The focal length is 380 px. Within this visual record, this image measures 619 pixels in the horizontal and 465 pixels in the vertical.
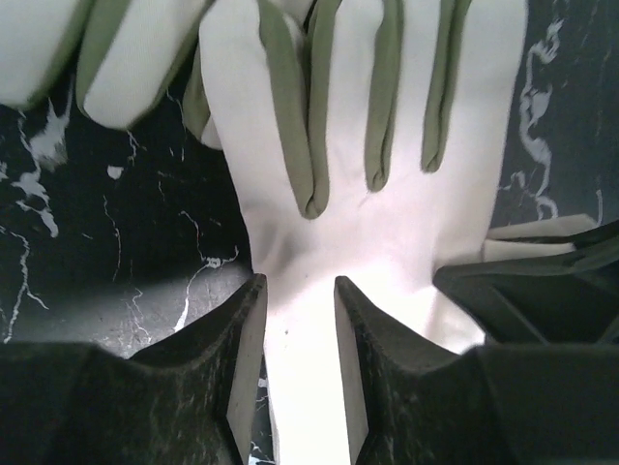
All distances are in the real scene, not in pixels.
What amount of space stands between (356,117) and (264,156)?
1.68 inches

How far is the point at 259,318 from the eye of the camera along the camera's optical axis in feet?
0.359

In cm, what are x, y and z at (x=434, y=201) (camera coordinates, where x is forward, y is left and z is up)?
(19.2, -6.7, 1.8)

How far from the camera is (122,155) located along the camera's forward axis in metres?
0.156

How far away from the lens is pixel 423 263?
8.00 inches

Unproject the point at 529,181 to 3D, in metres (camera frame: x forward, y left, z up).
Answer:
(0.233, -0.141, 0.034)

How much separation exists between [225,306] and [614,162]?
28.4 centimetres

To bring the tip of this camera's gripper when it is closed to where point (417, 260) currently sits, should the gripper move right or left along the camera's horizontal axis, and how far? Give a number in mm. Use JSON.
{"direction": "right", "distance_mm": 62}

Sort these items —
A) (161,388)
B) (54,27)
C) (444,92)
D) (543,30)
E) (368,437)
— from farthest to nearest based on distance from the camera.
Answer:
1. (543,30)
2. (444,92)
3. (54,27)
4. (368,437)
5. (161,388)

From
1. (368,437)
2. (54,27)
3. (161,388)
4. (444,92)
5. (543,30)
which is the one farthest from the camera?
(543,30)

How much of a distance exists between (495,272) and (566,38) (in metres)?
0.152

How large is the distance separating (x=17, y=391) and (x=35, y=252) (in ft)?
0.490

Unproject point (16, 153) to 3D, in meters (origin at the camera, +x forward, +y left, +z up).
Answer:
(0.144, 0.110, 0.032)

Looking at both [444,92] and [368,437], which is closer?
[368,437]

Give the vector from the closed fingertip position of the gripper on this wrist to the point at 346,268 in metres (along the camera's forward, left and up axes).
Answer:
(0.035, -0.022, 0.003)

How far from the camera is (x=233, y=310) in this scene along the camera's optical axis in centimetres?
10.4

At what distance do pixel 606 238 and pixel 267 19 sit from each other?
15.2 cm

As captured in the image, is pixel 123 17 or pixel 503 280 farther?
pixel 503 280

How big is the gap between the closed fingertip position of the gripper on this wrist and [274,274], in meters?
0.023

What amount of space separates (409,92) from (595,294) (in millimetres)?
109

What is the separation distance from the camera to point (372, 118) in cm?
16.2

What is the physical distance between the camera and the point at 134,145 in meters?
0.157

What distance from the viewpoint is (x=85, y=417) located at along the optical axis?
3.1 cm

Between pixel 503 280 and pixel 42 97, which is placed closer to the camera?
pixel 42 97

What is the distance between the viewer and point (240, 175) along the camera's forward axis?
0.153 m

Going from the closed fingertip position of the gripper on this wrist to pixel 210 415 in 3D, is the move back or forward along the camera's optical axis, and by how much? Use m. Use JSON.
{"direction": "back", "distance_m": 0.093}

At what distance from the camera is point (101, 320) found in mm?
168
